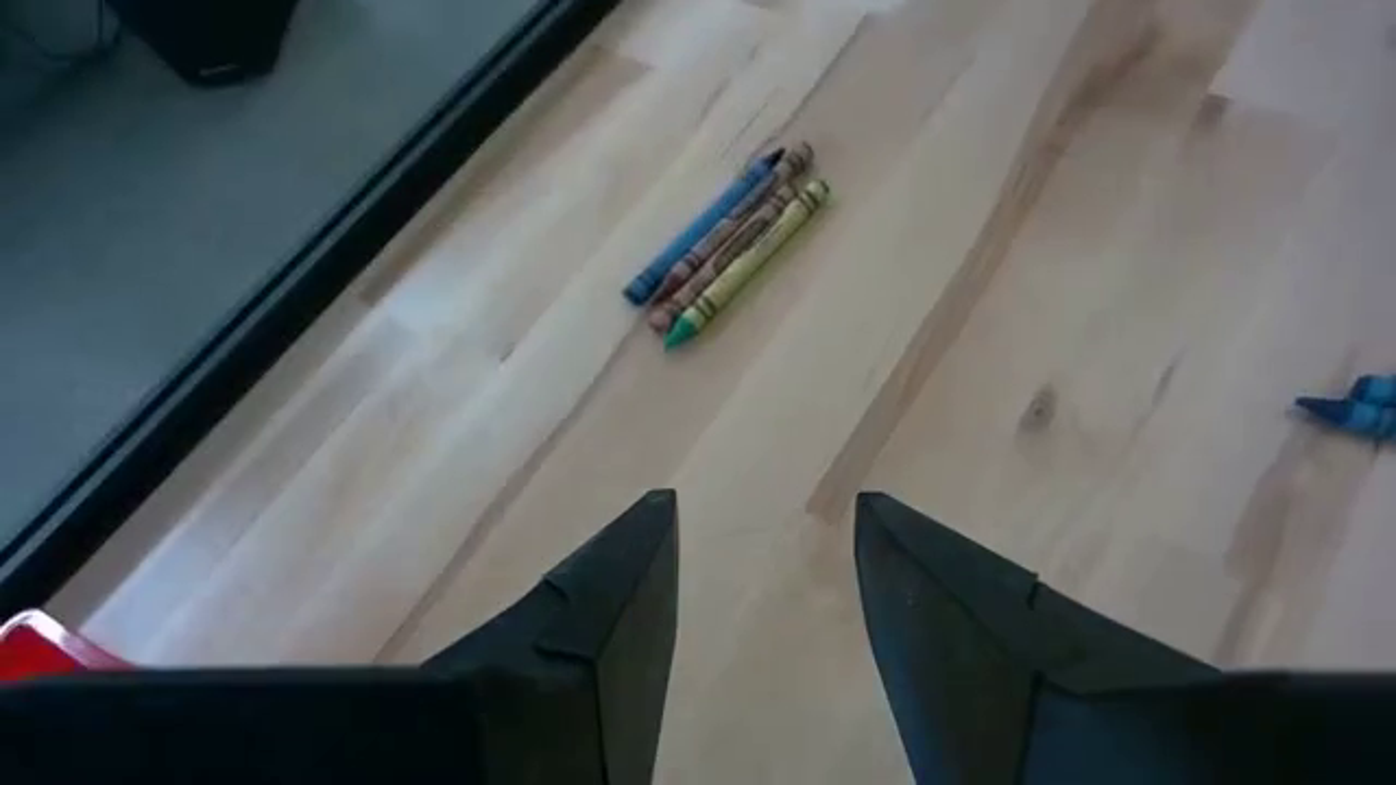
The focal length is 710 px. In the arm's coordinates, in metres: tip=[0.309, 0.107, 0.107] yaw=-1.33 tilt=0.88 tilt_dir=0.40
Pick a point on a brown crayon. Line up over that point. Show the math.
Brown crayon: at (666, 308)
Where the gripper would land: (814, 653)
Error right in the picture: about -0.045 m
Error up in the picture: about 0.125 m
Picture right, in the arm's axes = (cos(yaw), sin(yaw)) = (cos(-1.33), sin(-1.33)) = (0.238, -0.971)
Picture up, in the arm's axes = (-sin(yaw), cos(yaw)) = (0.971, 0.238)
Move = error right * picture right + error up * picture up = -0.045 * (0.238, -0.971) + 0.125 * (0.971, 0.238) = (0.111, 0.073) m
Goal = tip + move = (0.309, 0.107) + (0.111, 0.073) = (0.420, 0.180) m
Distance to move = sqrt(0.111^2 + 0.073^2) = 0.133 m
Lined up before the move (within 0.02 m)? 0.133 >= 0.02, so no
